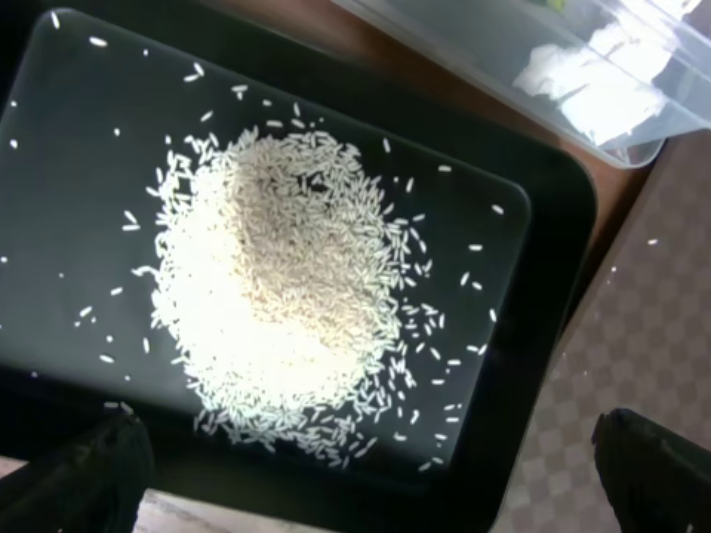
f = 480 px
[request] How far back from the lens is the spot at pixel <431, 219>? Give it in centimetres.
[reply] 24.2
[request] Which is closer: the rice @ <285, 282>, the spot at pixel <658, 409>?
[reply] rice @ <285, 282>
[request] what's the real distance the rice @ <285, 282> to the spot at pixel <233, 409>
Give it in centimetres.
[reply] 6.5
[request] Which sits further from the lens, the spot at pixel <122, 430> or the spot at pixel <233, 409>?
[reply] spot at pixel <233, 409>
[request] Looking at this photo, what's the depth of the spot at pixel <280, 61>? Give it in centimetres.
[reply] 20.9
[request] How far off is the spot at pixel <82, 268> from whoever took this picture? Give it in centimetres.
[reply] 21.8
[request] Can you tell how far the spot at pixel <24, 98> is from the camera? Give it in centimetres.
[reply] 21.1
